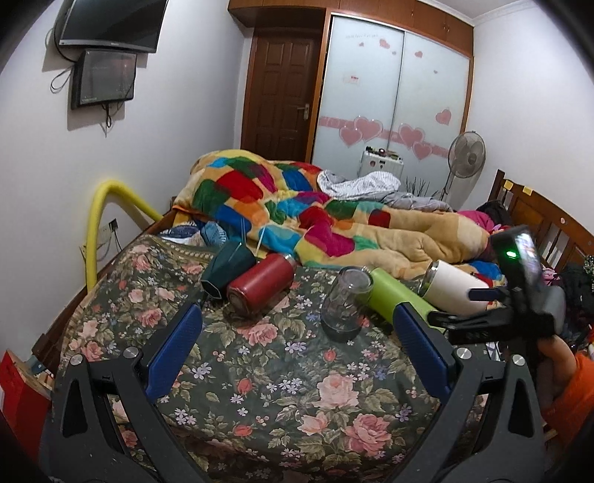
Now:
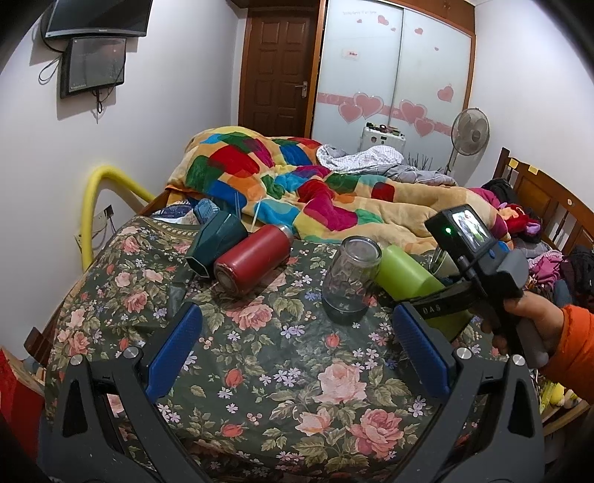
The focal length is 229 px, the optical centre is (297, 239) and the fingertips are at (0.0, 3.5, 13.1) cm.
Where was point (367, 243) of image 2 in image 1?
[361, 273]
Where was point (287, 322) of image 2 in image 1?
[290, 339]
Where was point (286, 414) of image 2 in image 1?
[289, 416]
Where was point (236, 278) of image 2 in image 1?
[247, 300]
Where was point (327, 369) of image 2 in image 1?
[325, 380]
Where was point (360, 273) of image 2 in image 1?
[354, 298]
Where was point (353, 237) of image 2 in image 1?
[349, 268]
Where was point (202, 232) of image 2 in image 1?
[215, 258]
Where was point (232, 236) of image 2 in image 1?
[243, 263]
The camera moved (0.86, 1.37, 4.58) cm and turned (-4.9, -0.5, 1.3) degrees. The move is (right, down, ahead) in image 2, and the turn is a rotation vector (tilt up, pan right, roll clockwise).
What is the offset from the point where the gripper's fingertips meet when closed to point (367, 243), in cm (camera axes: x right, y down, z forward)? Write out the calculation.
In image 1: (361, 273)
Lens distortion: small
With the camera's turn undone = (361, 273) rotated by (4.9, 0.5, -1.3) degrees = (363, 252)
Parallax in y = 252 - 243 = 9 px, too small to triangulate
Depth ≈ 27.8 cm
Right of the camera ≈ 8.7 cm
Down from the camera ≈ 0.6 cm
From the fingertips = (right, down, depth) - fingertips = (8.7, 0.6, 27.8) - (0.0, 3.5, 13.1) = (8.7, -2.9, 14.7) cm
Would the fingertips close on that exact spot? no
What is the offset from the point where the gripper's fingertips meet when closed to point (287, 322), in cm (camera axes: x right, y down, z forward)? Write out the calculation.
In image 1: (290, 339)
Lens distortion: small
With the camera's turn undone = (290, 339) rotated by (4.9, 0.5, -1.3) degrees = (294, 317)
Parallax in x = 294 - 287 = 7 px, too small to triangulate
Depth ≈ 27.4 cm
Right of the camera ≈ -1.3 cm
Down from the camera ≈ 10.4 cm
From the fingertips = (right, down, depth) - fingertips = (-1.3, 10.4, 27.4) - (0.0, 3.5, 13.1) = (-1.3, 6.9, 14.3) cm
Would the fingertips close on that exact spot? no
